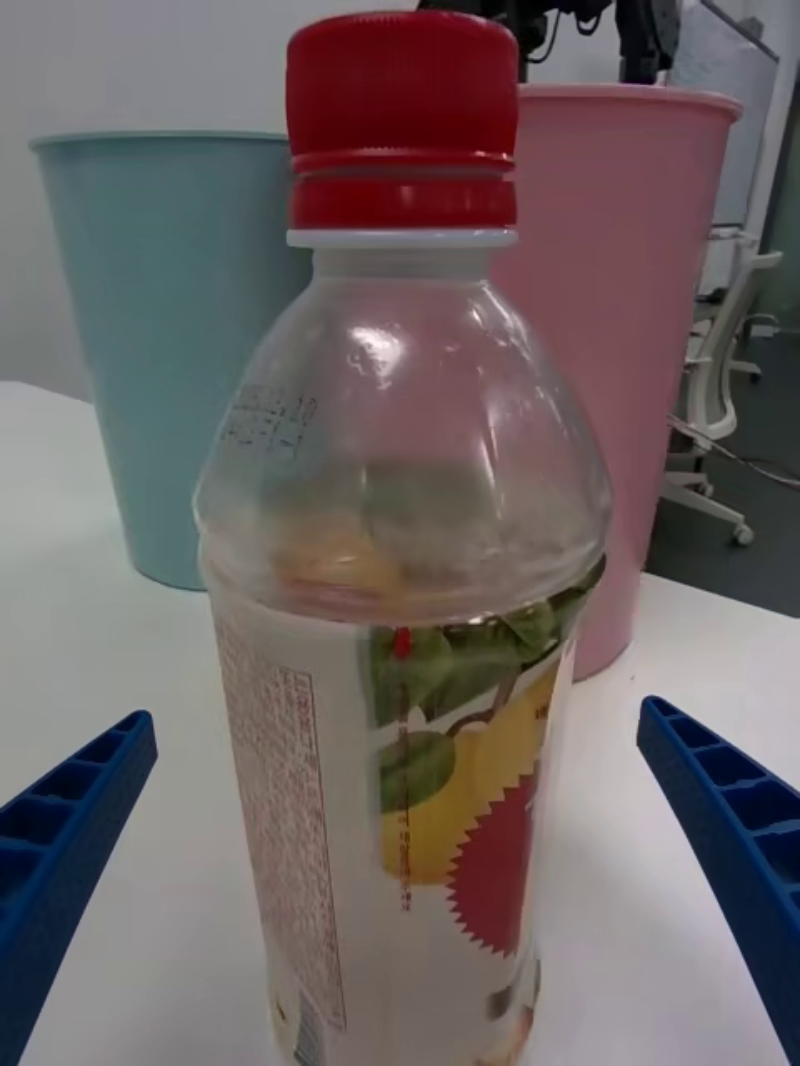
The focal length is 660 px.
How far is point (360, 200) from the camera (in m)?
0.08
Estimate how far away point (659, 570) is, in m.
2.06
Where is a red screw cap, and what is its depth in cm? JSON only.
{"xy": [402, 124], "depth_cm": 7.5}
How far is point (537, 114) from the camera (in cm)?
18.1
